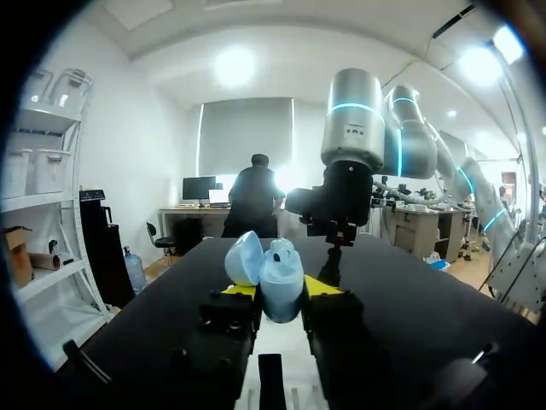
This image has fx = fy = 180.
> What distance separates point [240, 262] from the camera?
9.9 cm
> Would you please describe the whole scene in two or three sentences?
A gripper with yellow-tipped fingers holds a light blue object above a dark tabletop in a bright, white-walled room. A white and grey robot arm with glowing blue rings stands on the right, and white shelves with clear containers are on the left. In the background, a person in dark clothing is at a desk with monitors.
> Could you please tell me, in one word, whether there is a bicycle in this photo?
No
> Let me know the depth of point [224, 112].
256.3 cm
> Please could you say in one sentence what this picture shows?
The picture shows a robotic gripper holding a light blue object over a black table in a room with robot arms, shelves and a person at a desk.
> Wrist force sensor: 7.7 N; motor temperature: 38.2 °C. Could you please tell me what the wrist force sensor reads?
It reads 7.7 N.
